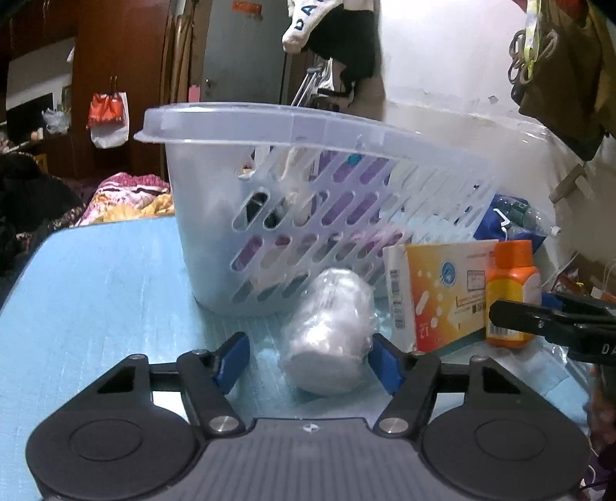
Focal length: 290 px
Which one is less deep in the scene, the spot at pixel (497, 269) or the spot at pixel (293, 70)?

Looks like the spot at pixel (497, 269).

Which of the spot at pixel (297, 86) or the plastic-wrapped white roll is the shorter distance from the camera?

Looks like the plastic-wrapped white roll.

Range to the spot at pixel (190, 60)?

Close to 73.2in.

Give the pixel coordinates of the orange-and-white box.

(443, 293)

